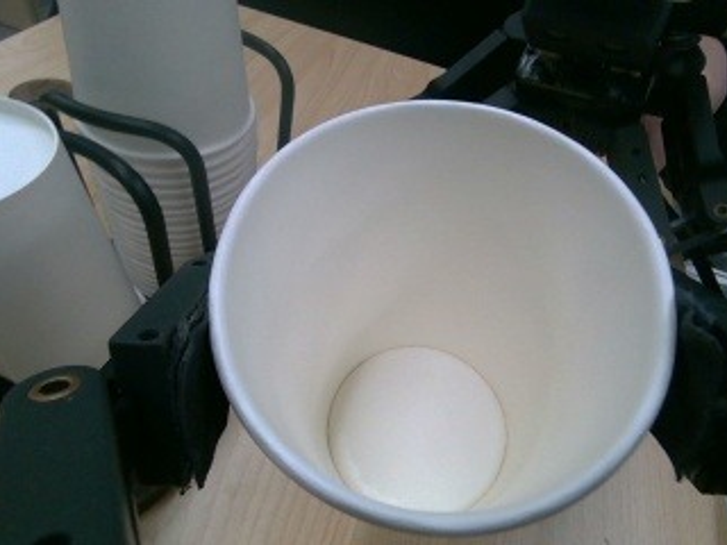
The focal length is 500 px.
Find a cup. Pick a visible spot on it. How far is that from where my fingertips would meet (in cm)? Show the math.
Where the fingertips would meet: at (412, 305), depth ~ 11.4 cm
Cup: at (423, 330), depth ~ 15.0 cm
Ahead = object depth - fingertip depth = 15.0 - 11.4 = 3.6 cm
Right of the fingertips ~ 0.6 cm
Down from the fingertips ~ 1.0 cm
Distance = sqrt(ahead**2 + right**2 + down**2) = sqrt(3.6**2 + 0.6**2 + 1.0**2) = 3.8 cm
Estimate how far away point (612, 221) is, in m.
0.086
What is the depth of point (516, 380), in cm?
12.7
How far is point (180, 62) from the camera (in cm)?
17.9
